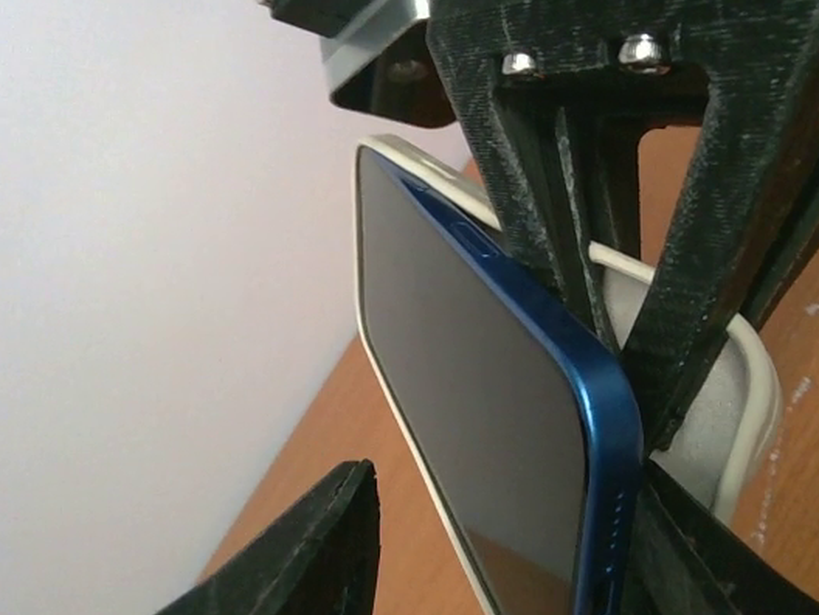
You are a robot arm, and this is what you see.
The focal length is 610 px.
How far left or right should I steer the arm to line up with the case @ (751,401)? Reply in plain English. Should be 0.036 m right.
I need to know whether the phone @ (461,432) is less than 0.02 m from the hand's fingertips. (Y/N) N
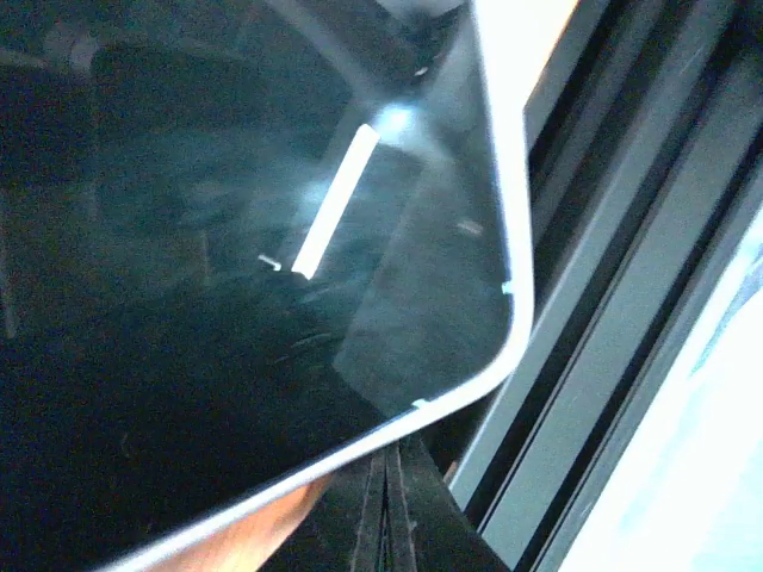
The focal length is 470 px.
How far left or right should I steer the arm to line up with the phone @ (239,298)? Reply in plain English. Should be 0.029 m left.
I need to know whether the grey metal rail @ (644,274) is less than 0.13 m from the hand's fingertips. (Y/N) Y
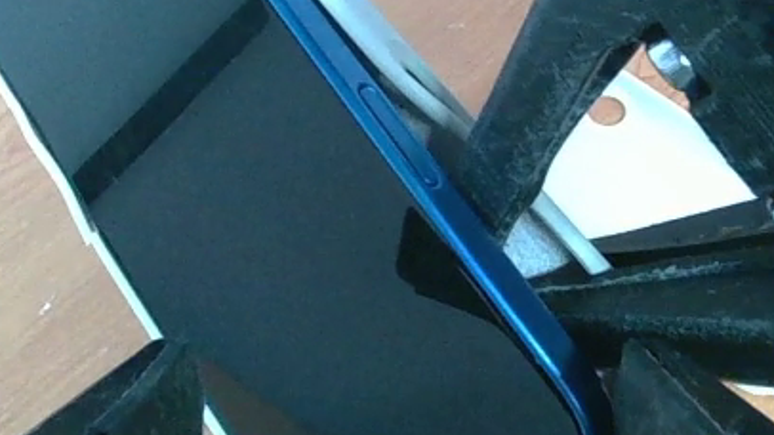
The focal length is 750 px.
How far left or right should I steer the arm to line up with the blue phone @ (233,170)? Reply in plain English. Should be 0.029 m left.
